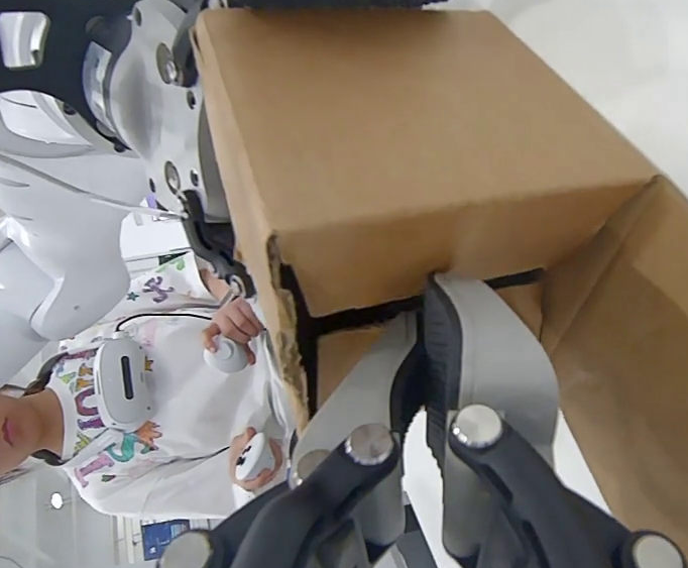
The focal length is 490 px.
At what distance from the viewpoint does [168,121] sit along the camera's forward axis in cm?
18.8

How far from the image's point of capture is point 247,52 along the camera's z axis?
4.82 inches

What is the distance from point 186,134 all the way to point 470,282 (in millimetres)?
121

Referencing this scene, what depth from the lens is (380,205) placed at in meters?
0.093

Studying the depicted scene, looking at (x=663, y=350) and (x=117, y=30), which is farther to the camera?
(x=117, y=30)

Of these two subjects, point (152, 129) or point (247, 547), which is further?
point (152, 129)

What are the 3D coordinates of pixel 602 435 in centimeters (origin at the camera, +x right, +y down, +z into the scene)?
(7.4, 4.4, 12.6)

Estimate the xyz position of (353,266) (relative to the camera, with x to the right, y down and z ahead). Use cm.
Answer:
(0.2, -0.4, 10.2)

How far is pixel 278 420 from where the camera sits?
913mm

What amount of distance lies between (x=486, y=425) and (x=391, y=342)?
0.038 meters

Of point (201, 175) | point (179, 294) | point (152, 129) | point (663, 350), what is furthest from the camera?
point (179, 294)

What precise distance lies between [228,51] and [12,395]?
95.7cm

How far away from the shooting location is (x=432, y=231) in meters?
0.098

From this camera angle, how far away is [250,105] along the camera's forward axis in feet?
0.362

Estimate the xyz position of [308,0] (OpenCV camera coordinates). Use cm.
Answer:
(-0.9, -7.5, 13.2)

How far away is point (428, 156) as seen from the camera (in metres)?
0.101

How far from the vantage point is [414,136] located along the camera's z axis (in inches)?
4.11

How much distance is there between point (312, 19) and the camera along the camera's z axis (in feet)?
0.434

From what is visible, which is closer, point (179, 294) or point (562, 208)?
point (562, 208)

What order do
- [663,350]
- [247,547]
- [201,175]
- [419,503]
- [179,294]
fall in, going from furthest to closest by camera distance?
[179,294] → [419,503] → [201,175] → [663,350] → [247,547]

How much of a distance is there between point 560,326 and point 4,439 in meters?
0.940

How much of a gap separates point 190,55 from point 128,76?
45 millimetres

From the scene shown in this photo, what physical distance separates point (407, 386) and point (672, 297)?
0.063 metres
